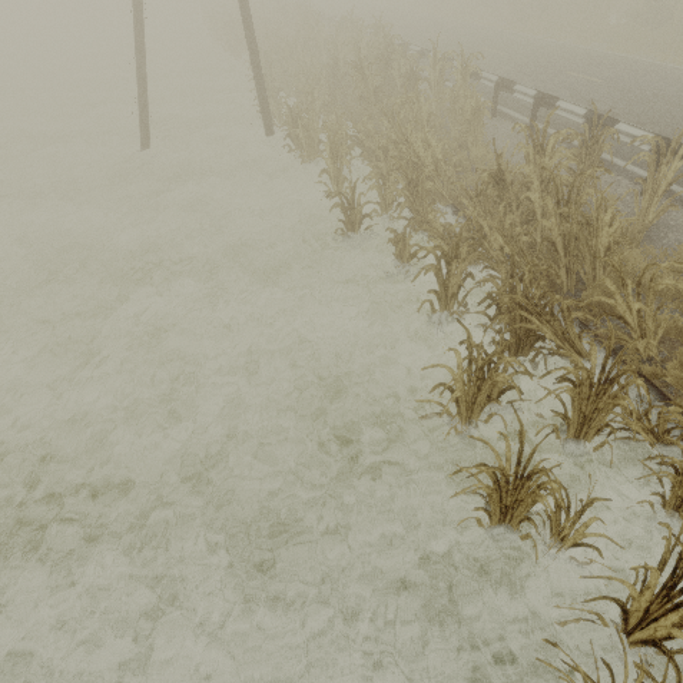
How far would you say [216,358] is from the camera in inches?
290

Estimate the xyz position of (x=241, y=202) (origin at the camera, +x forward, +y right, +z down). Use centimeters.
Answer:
(1222, -255, -350)

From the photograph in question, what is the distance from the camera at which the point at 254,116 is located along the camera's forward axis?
18.2m

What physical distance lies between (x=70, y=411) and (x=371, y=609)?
514 centimetres

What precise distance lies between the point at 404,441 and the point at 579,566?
2369 millimetres

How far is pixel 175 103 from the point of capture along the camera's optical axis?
2122cm

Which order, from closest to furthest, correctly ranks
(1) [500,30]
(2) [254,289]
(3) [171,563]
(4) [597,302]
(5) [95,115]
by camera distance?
(3) [171,563]
(4) [597,302]
(2) [254,289]
(5) [95,115]
(1) [500,30]

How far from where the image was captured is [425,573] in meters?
4.38

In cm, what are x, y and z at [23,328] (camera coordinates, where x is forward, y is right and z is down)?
(853, -574, -19)

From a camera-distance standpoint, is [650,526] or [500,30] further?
[500,30]

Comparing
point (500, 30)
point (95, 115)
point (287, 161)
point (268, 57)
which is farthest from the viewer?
point (500, 30)

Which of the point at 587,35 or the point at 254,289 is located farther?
the point at 587,35

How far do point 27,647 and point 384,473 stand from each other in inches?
154

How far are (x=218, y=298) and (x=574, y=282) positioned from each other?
6050 mm

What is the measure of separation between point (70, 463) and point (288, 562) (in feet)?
10.9

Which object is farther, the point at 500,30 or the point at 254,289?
the point at 500,30

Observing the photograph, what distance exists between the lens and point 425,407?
242 inches

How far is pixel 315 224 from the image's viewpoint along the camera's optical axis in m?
11.0

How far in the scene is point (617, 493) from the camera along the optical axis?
15.9 feet

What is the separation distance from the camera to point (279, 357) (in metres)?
7.25

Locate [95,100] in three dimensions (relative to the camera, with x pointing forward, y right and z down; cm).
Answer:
(2336, -1170, -1131)
